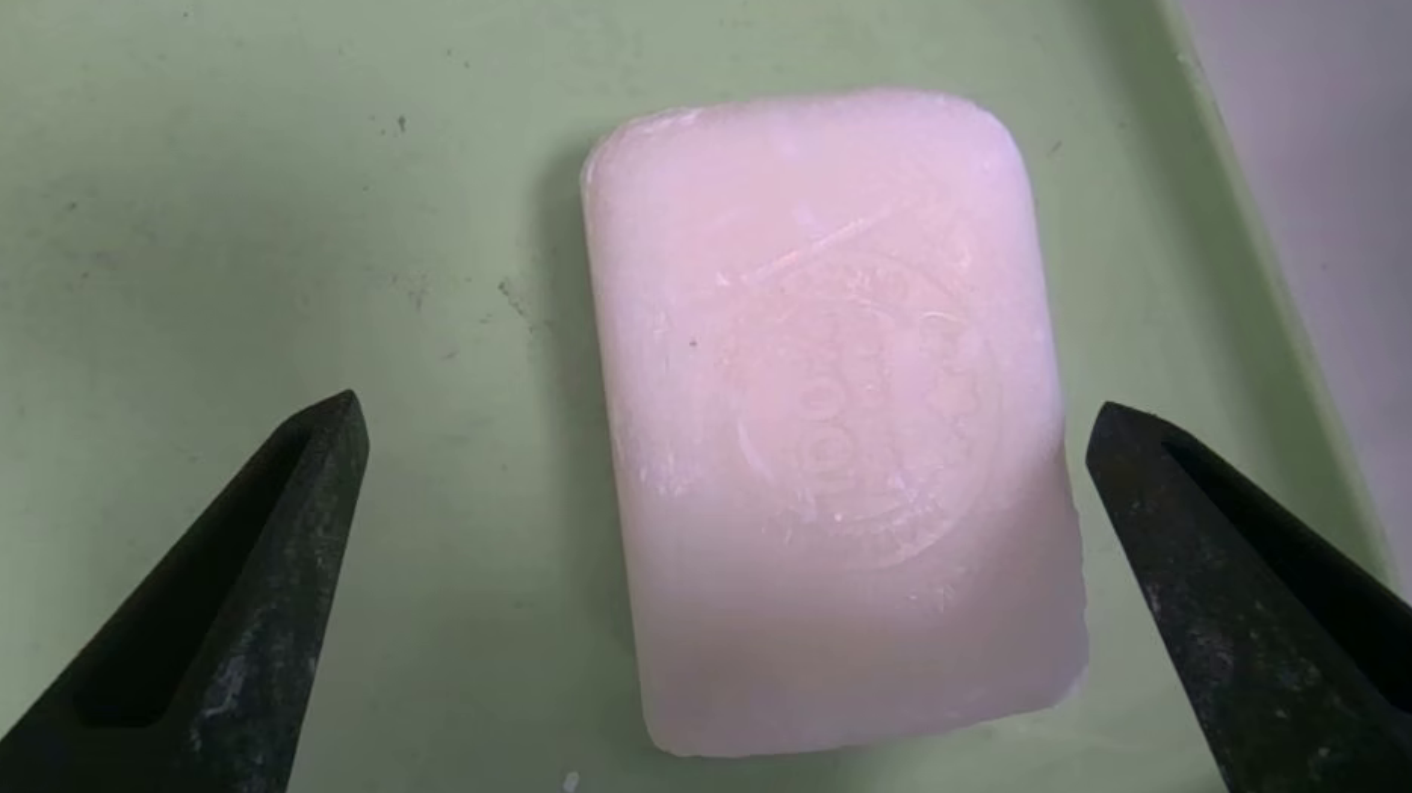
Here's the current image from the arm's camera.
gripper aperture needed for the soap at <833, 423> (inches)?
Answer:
2.3 in
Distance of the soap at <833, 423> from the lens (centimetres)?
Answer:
12.5 cm
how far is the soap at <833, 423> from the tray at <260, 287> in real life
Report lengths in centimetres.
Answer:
9.1 cm
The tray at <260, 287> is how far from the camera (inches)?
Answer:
6.0 in
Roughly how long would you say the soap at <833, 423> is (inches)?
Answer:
3.3 in
